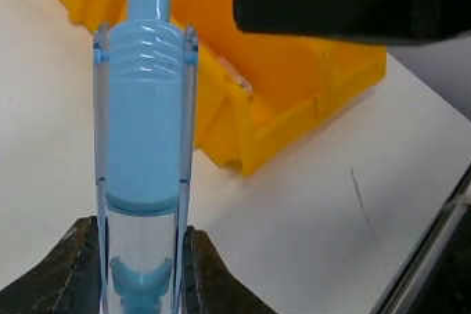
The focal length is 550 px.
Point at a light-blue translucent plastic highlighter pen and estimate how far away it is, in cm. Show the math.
Position in the image: (144, 57)
Edges: (94, 118), (193, 118)
Span in pixels = 193 - 94 = 99 px
Real span ~ 2.5 cm
Depth = focal length * real span / span in pixels = 550 * 2.5 / 99 = 13.9 cm
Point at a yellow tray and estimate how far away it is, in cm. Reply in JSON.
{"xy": [268, 87], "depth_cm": 49.9}
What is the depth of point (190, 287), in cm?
10.0
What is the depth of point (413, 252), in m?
0.468
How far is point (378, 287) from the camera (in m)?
0.433
